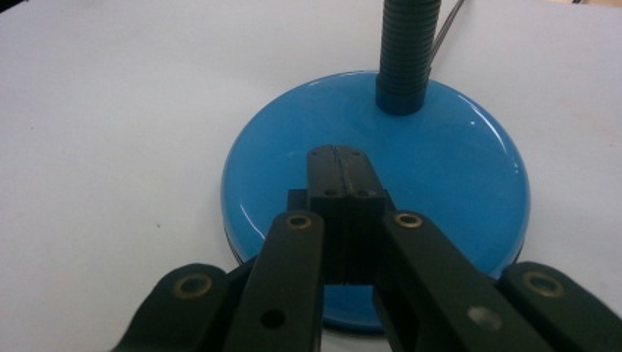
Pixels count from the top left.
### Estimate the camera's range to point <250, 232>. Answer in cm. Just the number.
12.9

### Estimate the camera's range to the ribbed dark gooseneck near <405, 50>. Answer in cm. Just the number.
13.3

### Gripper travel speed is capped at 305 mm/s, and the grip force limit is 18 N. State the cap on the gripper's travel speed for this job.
The gripper's travel speed is capped at 305 mm/s.

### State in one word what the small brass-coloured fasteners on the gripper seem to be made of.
Metal

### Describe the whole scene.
A dark gripper with its jaws closed reaches over a glossy blue base resting on a white surface. A dark ribbed neck rises from the far side of the base, with a thin cable beside it.

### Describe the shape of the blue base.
A round, flat disc

